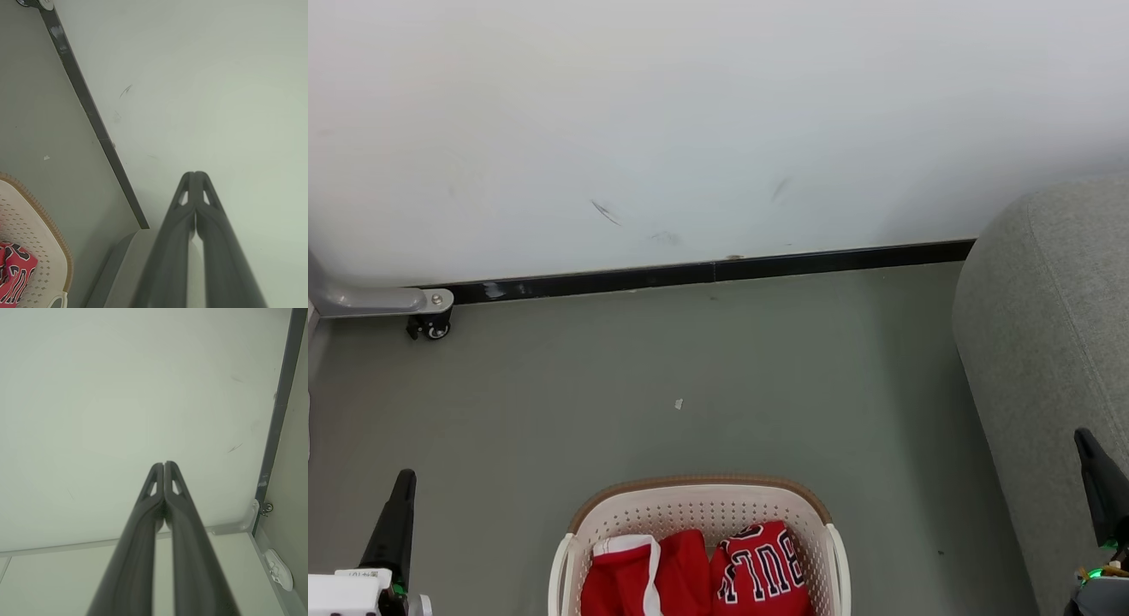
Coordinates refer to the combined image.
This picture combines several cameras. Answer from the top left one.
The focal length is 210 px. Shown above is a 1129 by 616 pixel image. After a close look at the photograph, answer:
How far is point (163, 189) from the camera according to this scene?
0.946 metres

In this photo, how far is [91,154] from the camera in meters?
0.814

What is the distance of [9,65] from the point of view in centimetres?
55.2

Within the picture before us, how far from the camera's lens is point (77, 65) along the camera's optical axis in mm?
698

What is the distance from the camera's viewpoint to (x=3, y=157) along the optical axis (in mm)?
524

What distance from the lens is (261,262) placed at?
94.6 cm

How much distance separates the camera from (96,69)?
691mm

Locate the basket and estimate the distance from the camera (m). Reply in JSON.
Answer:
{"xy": [27, 218], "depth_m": 0.419}

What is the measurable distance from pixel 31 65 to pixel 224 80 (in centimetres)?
52.8

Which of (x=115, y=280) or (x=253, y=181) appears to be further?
(x=253, y=181)

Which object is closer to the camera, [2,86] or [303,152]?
[2,86]

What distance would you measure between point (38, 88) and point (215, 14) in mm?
513

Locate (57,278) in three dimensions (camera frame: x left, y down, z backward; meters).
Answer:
(0.189, 0.246, -0.452)

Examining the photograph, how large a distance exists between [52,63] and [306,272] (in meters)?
1.439

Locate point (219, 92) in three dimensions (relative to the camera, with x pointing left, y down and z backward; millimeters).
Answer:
(-199, -190, -618)

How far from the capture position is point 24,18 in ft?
1.958

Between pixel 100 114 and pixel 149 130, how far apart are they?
0.184 meters

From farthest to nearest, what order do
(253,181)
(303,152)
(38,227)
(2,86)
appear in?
(253,181) → (303,152) → (2,86) → (38,227)
